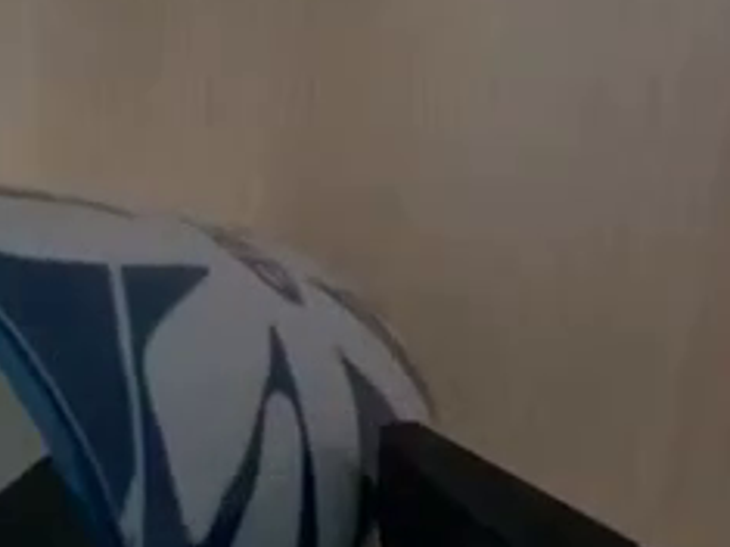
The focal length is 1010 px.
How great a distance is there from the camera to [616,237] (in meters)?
0.296

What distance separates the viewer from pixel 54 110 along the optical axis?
0.352 metres

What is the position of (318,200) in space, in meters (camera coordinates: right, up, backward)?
(-0.016, 0.023, -0.322)

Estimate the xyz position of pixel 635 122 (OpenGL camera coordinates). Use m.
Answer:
(0.072, 0.041, -0.293)

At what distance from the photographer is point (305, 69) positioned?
0.322 metres

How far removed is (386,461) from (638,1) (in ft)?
0.726

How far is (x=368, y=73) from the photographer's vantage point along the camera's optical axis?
1.036 ft

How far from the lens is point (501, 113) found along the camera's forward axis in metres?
0.304

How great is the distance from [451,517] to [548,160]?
225mm

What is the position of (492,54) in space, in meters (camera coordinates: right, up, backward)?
(0.035, 0.063, -0.304)

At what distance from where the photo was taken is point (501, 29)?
30.3 centimetres

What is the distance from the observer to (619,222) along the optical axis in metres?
0.296

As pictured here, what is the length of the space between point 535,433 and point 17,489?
23.7 centimetres

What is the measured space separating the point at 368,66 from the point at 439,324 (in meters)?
0.082

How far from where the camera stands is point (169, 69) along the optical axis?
1.107 feet

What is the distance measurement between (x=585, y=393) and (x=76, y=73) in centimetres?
20.1

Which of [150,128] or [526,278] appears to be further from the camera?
[150,128]

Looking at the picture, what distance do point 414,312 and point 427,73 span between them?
72 mm

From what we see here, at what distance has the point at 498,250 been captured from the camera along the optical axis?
30.6 centimetres
